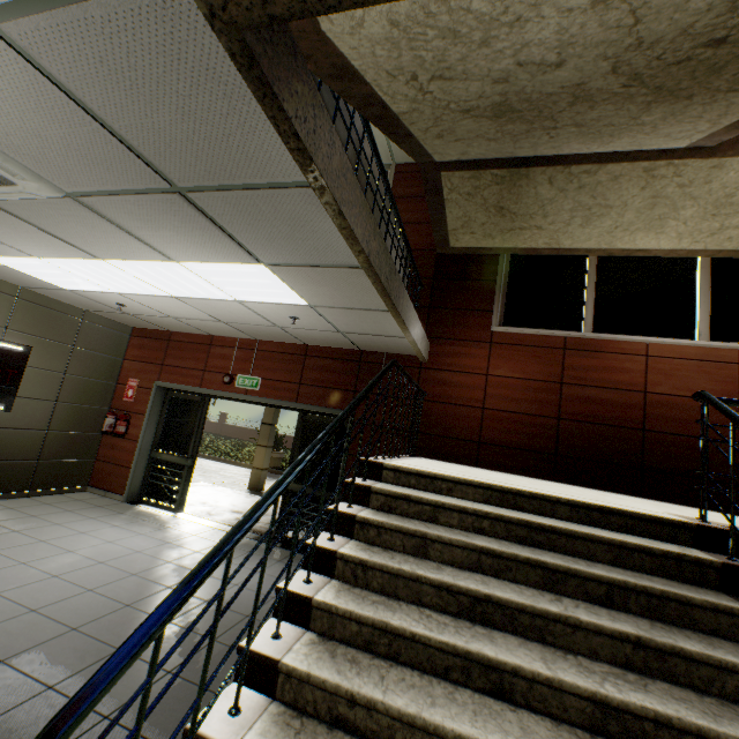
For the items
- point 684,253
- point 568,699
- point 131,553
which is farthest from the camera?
point 684,253

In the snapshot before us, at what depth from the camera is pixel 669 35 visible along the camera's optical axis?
4.93ft

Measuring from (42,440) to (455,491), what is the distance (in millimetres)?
7032

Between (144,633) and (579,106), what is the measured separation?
3373mm

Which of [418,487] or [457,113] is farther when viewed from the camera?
[418,487]

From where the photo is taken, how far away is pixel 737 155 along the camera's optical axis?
11.3ft

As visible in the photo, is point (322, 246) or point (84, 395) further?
point (84, 395)

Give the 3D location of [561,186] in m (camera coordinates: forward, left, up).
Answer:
(4.19, -2.18, 2.07)

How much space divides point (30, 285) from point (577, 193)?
25.2 ft

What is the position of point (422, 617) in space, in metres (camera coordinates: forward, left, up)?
(2.02, -0.29, -1.35)

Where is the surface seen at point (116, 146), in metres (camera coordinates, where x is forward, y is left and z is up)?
(2.04, 1.40, 1.24)

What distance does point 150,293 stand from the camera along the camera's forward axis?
4.89 m

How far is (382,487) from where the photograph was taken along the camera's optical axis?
2916mm

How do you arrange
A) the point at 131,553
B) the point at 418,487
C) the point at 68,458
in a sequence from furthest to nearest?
the point at 68,458 > the point at 131,553 > the point at 418,487

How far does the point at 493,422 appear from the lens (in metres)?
5.33

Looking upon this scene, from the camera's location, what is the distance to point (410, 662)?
185 cm

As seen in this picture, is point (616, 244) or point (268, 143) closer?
point (268, 143)

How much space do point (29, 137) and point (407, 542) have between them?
335cm

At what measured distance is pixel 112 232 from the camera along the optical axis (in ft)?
10.4

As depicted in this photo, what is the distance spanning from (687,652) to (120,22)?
3.61 metres

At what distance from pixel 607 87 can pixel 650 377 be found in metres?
4.12

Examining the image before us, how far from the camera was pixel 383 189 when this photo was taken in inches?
157

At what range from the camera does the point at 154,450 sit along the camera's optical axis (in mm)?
7016
